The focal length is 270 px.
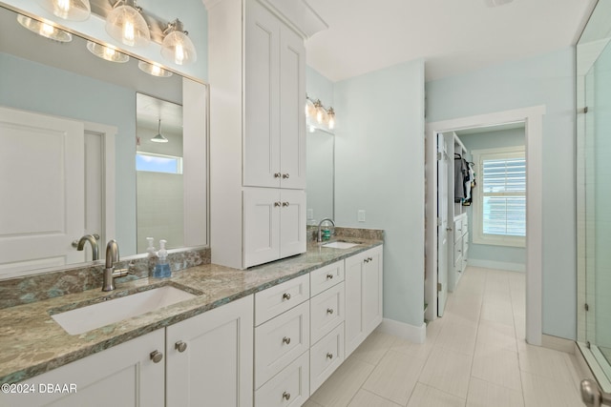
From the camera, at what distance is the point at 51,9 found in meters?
1.13

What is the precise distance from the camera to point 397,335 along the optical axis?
8.45ft

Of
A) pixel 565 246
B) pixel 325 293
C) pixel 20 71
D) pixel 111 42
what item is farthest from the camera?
pixel 565 246

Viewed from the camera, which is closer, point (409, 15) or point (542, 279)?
point (409, 15)

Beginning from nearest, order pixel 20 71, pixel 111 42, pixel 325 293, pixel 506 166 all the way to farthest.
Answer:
pixel 20 71
pixel 111 42
pixel 325 293
pixel 506 166

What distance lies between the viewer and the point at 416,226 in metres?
2.50

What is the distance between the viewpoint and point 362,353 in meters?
2.30

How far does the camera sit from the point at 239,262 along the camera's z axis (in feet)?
5.13

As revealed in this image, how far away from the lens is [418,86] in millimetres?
2463

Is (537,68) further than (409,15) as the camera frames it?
Yes

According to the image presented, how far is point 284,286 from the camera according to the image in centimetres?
144

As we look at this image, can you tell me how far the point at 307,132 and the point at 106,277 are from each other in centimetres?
198

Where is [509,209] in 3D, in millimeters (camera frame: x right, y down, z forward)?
(3662, 103, 4895)

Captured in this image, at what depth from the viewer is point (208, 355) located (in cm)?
107

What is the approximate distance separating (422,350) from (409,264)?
72 cm

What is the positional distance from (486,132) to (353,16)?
14.2ft

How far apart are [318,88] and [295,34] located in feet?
2.86

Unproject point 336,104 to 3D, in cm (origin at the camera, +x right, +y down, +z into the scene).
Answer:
(34, -108, 296)

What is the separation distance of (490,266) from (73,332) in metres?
5.85

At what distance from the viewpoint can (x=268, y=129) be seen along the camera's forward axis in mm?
1699

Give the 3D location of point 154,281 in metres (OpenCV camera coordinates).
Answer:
(-0.74, 0.38, 1.33)

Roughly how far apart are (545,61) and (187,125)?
295 centimetres
